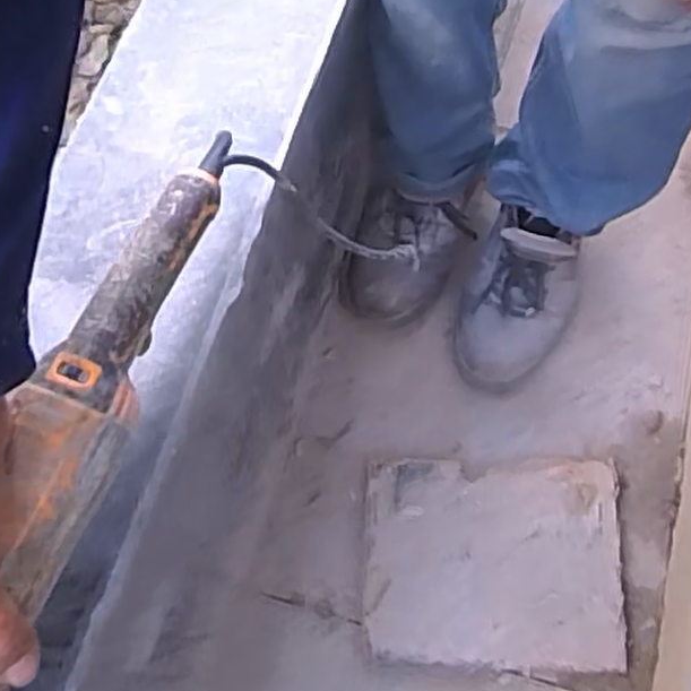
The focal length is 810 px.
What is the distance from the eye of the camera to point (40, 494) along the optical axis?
0.396 m

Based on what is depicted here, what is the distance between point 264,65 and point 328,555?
47.8 cm

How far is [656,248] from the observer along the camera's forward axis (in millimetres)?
929

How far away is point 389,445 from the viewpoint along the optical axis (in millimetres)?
855

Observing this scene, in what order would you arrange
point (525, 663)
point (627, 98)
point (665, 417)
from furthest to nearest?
point (665, 417) → point (525, 663) → point (627, 98)

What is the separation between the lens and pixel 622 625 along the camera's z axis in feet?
2.522

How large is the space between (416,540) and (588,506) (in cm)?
17.1

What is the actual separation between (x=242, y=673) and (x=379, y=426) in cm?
26.8

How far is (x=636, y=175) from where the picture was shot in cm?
73.2

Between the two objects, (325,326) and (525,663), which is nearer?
(525,663)

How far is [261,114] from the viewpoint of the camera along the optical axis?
1.872 feet

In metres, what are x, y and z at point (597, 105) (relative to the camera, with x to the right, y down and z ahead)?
(0.195, -0.185, 0.610)

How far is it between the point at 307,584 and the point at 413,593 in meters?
0.106

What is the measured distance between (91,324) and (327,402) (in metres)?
0.475

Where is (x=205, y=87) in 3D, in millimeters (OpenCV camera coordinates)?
(-101, -186, 580)

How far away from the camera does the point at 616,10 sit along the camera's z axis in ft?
1.728

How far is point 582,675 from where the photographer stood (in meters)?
0.779

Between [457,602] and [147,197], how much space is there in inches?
18.71

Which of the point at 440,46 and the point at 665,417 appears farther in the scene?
the point at 665,417

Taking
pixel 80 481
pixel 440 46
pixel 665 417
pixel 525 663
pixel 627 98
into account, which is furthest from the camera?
pixel 665 417

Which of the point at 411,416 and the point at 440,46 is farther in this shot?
the point at 411,416

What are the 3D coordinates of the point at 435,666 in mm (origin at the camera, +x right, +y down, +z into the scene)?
(83, 292, 764)

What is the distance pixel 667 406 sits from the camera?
85.8cm
